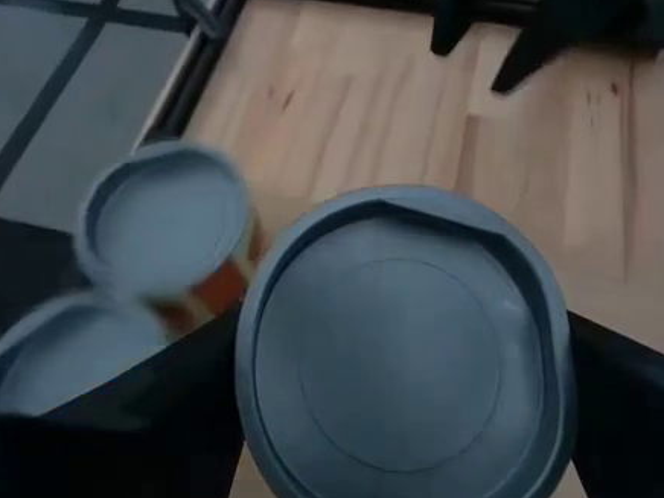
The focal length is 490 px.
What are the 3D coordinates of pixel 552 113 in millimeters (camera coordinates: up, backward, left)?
(121, -425, -197)

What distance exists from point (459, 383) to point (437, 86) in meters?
0.409

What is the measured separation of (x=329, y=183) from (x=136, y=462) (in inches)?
14.70

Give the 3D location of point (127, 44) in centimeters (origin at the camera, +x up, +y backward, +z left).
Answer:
(70.3, -173.2, 70.2)

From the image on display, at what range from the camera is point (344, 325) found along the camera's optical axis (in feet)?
0.313

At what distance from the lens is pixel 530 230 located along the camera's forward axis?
0.382 metres

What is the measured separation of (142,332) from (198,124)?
0.327 m

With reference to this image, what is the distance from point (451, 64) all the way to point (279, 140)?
17.9cm

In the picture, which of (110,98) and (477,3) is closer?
(477,3)

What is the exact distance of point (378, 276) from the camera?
3.86 inches

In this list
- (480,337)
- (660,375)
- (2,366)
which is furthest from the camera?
(2,366)

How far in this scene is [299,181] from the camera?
0.424 meters

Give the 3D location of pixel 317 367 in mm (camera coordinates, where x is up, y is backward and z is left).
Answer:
(-22, -93, 3)

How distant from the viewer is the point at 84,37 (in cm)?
176.7

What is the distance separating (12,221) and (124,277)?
4.928 ft

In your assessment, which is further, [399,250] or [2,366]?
[2,366]

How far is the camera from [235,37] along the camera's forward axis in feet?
1.645

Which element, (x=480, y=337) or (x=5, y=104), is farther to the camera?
(x=5, y=104)

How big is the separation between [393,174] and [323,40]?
6.79 inches

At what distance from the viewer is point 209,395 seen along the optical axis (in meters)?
0.075

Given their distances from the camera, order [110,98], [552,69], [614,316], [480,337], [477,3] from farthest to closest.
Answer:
1. [110,98]
2. [552,69]
3. [614,316]
4. [477,3]
5. [480,337]

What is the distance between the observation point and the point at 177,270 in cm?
17.6

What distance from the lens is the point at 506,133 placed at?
0.422 m
